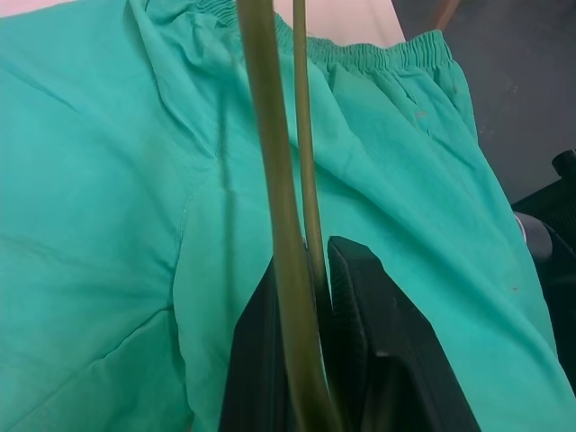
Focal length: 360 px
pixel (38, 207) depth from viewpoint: 161 millimetres.
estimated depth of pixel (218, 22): 256 millimetres.
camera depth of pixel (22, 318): 137 millimetres.
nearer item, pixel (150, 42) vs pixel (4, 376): Pixel (4, 376).
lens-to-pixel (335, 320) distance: 77 millimetres.
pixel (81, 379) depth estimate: 131 millimetres.
